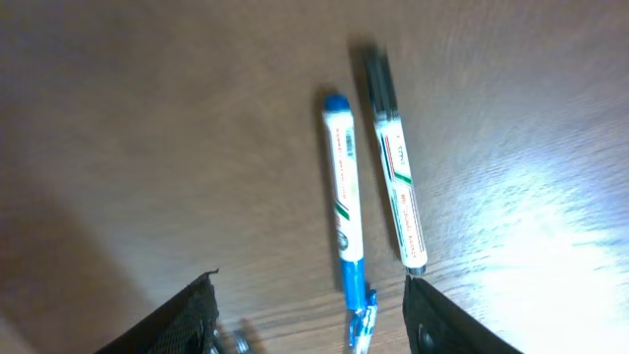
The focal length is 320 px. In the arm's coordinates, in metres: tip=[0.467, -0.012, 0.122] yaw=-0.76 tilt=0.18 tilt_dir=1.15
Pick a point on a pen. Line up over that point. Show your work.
Pen: pixel (387, 122)
Where the gripper would land: (324, 181)
Gap right in the image ≈ 0.038 m
Gap up in the image ≈ 0.041 m
Image right, in the arm's axes = (cos(yaw), sin(yaw)) = (cos(-0.76), sin(-0.76)) = (0.725, -0.689)
Image up, in the arm's axes = (-sin(yaw), cos(yaw)) = (0.689, 0.725)
Move = gap right × image right + gap up × image up = 0.038 × (0.725, -0.689) + 0.041 × (0.689, 0.725) = (0.056, 0.004) m
New position = tip + move = (0.467, -0.012) + (0.056, 0.004) = (0.523, -0.008) m
Distance to move = √(0.056² + 0.004²) = 0.056 m
Lined up before moving (within 0.02 m)? 0.056 ≥ 0.02, so no
